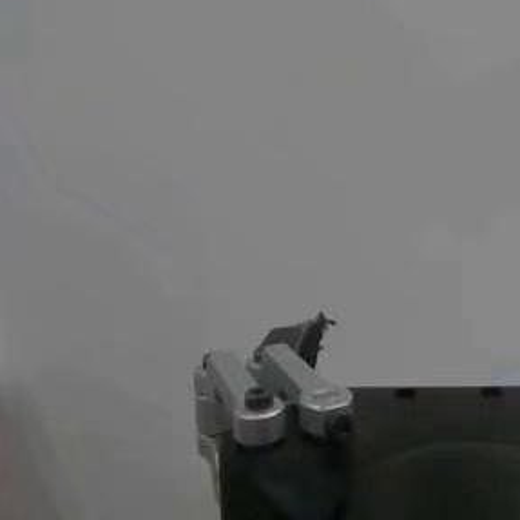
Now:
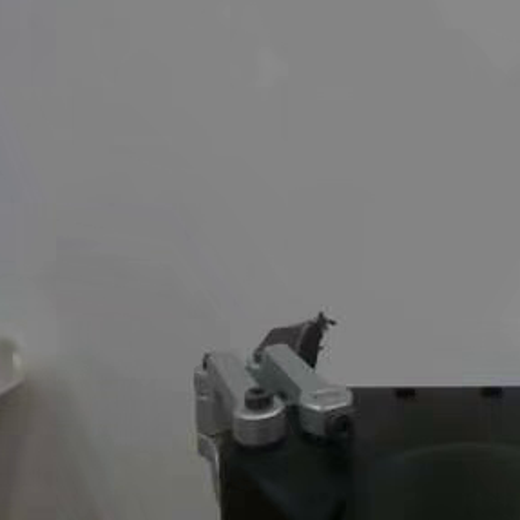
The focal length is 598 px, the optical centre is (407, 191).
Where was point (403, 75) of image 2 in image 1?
[359, 82]
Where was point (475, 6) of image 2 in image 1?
[429, 14]
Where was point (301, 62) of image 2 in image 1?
[258, 70]
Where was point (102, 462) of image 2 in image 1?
[64, 471]
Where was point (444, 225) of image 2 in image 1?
[402, 230]
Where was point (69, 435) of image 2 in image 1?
[30, 445]
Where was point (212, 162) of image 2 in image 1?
[171, 170]
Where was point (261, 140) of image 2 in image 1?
[219, 148]
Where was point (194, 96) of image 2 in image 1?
[151, 105]
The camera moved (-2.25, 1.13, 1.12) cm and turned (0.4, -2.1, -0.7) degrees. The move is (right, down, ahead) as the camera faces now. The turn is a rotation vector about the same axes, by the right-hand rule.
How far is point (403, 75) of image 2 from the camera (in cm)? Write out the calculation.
In image 1: (359, 82)
Lens distortion: small
Corrected for the turn = (359, 82) rotated by (-0.4, 2.1, 0.7) degrees = (382, 86)
Parallax in x = 382 - 403 = -21 px
Pixels from centre = 382 - 407 = -25 px
Depth = (focal length × move right - pixels from centre × move ahead) / parallax = (598 × (-2.25) - (-25) × 1.12) / (-21) = (-1345.5 - (-28)) / (-21) = -1317.5 / (-21) = 62.7 cm
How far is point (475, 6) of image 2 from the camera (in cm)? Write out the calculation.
In image 1: (429, 14)
Lens distortion: small
Corrected for the turn = (429, 14) rotated by (-0.4, 2.1, 0.7) degrees = (453, 19)
Parallax in x = 453 - 475 = -22 px
Pixels from centre = 453 - 407 = 46 px
Depth = (focal length × move right - pixels from centre × move ahead) / parallax = (598 × (-2.25) - 46 × 1.12) / (-22) = (-1345.5 - 51.52) / (-22) = -1397.02 / (-22) = 63.5 cm
